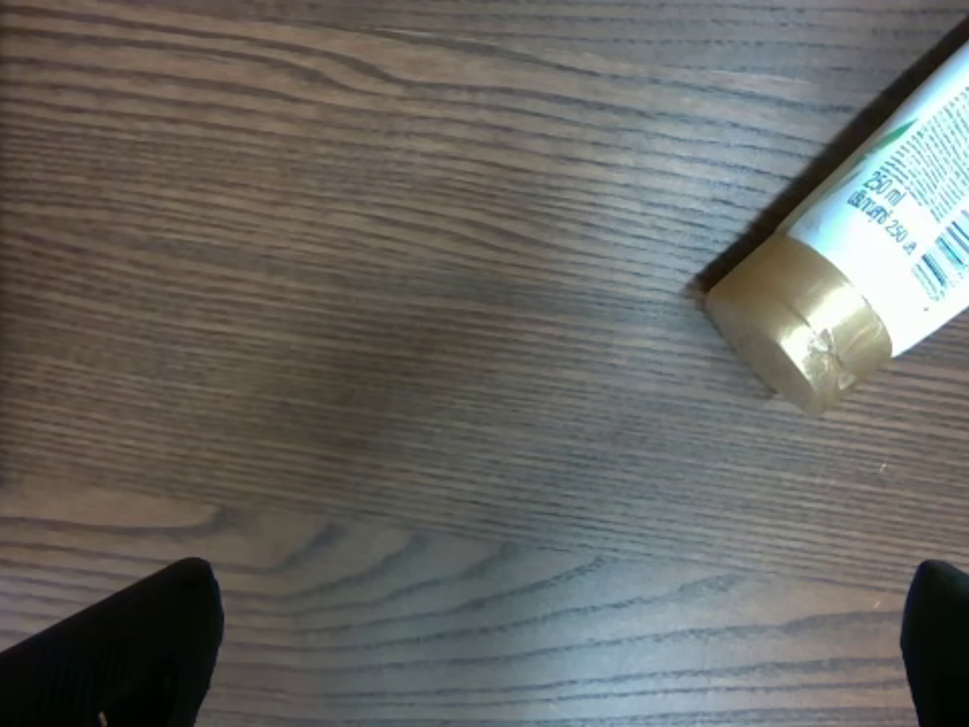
Which way must the cap at x=794, y=316 move to reach the barcode, left or right?
=> right
Quick check: is the cap at x=794, y=316 narrow enough for fingers that open to 9 cm?
=> Yes
